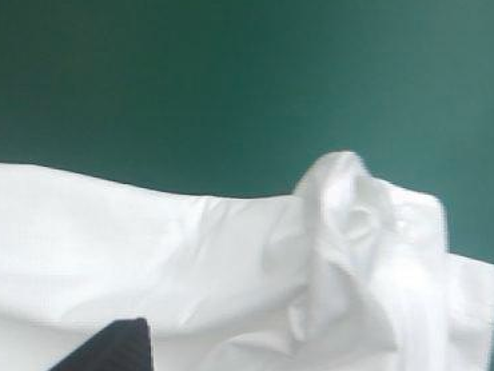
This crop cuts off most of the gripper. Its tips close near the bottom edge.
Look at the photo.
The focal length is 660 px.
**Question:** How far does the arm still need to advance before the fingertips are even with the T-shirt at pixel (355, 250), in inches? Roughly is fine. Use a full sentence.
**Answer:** Along the tool axis, the T-shirt at pixel (355, 250) sits beyond the tool tip by 6 in.

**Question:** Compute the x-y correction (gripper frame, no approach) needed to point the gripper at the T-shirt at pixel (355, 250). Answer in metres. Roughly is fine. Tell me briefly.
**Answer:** Move 0.01 m right and 0.05 m down.

